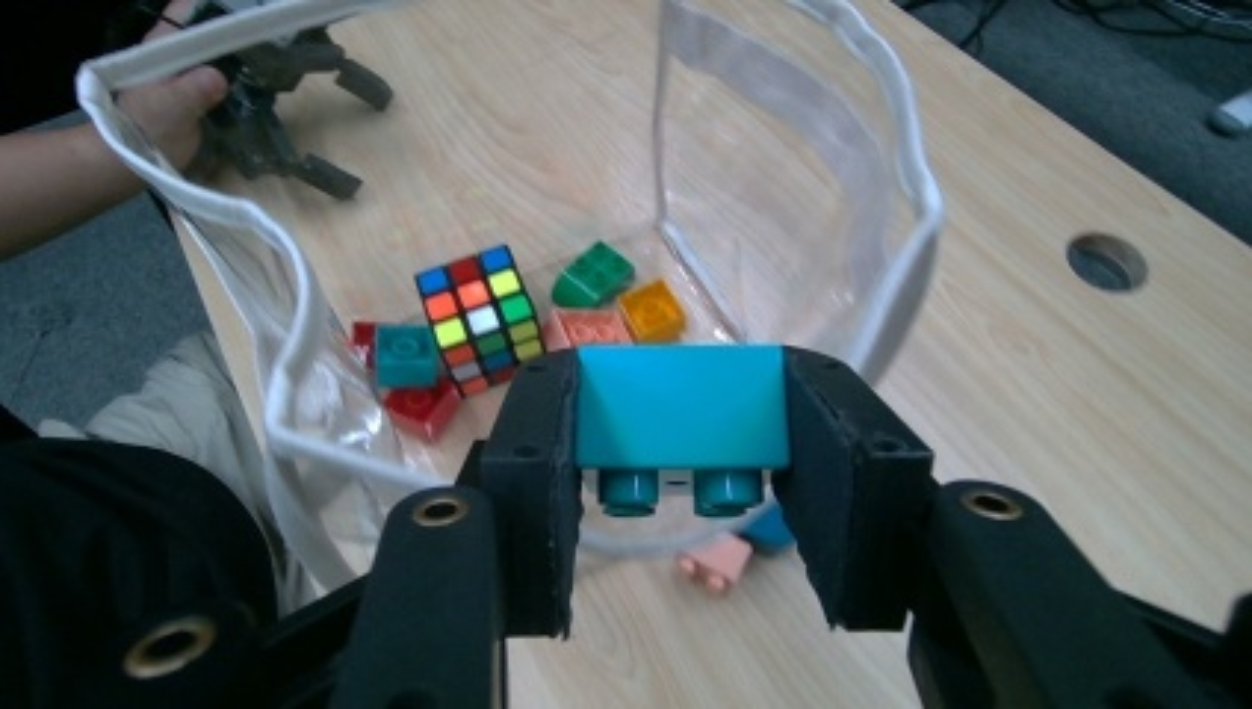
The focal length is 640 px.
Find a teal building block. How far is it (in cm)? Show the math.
Location: (597, 276)
Edge pixels: (572, 263), (609, 301)
Apparent size = sqrt((609 - 572)^2 + (301 - 263)^2) = 53 px
Actual size ≈ 3.3 cm
Depth = focal length * actual size / apparent size = 640 * 3.3 / 53 = 39.8 cm
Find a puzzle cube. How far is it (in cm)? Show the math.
Location: (476, 299)
Edge pixels: (434, 338), (528, 304)
Apparent size = sqrt((528 - 434)^2 + (338 - 304)^2) = 100 px
Actual size ≈ 5.3 cm
Depth = focal length * actual size / apparent size = 640 * 5.3 / 100 = 33.9 cm
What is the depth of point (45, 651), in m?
0.295
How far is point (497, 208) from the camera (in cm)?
45.7
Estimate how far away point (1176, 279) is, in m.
0.411
